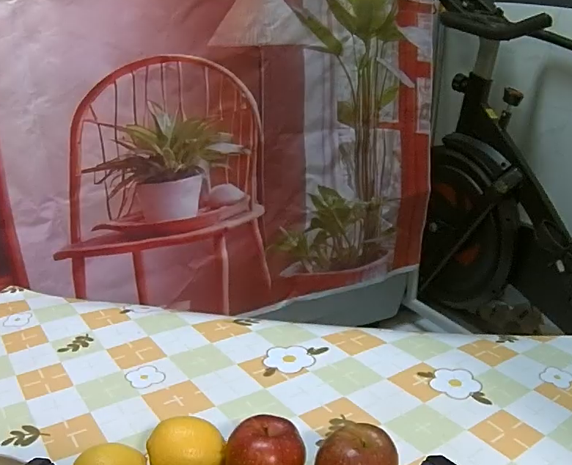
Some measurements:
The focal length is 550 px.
Question: Pixel (7, 82) and the checked tablecloth @ (521, 408): which is further from the camera?
A. pixel (7, 82) B. the checked tablecloth @ (521, 408)
Answer: A. pixel (7, 82)

Question: How far apart are the checked tablecloth @ (521, 408) and the printed pink backdrop @ (132, 63) in real space, point to point?
A. 138.9 cm B. 224.3 cm C. 53.3 cm D. 86.0 cm
Answer: D. 86.0 cm

Question: Is the printed pink backdrop @ (132, 63) less than 60 cm from the camera?
A. No B. Yes
Answer: A. No

Question: Say the depth of pixel (224, 243).
A. 84.6 cm B. 118.9 cm C. 235.1 cm D. 167.2 cm
Answer: B. 118.9 cm

Question: how about the exercise bike @ (534, 202), is it farther than 200 cm from the camera
A. Yes B. No
Answer: B. No

Question: By what amount is pixel (297, 266) deeper than pixel (61, 253)?
A. 32.4 cm B. 68.6 cm
Answer: A. 32.4 cm

